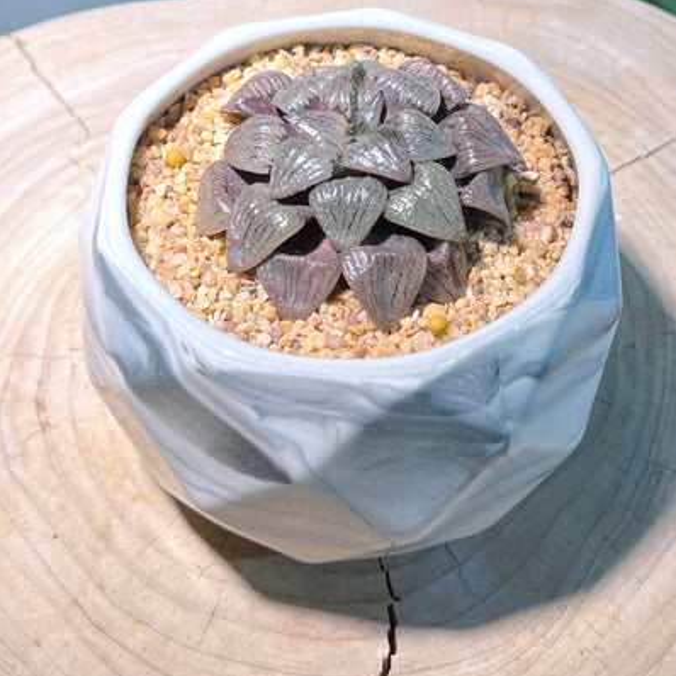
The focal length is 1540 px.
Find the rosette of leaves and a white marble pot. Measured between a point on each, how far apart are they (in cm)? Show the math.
Rosette of leaves: pixel (357, 185), depth ≈ 29.8 cm
White marble pot: pixel (352, 411), depth ≈ 27.4 cm
Difference in the image plane ≈ 4.0 cm
Depth difference = 29.8 - 27.4 = 2.4 cm
Straight-line distance = sqrt(difference in the image plane^2 + depth difference^2) = sqrt(4.0^2 + 2.4^2) = 4.7 cm
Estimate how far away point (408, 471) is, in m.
0.281
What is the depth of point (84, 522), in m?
0.317
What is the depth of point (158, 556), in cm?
31.3
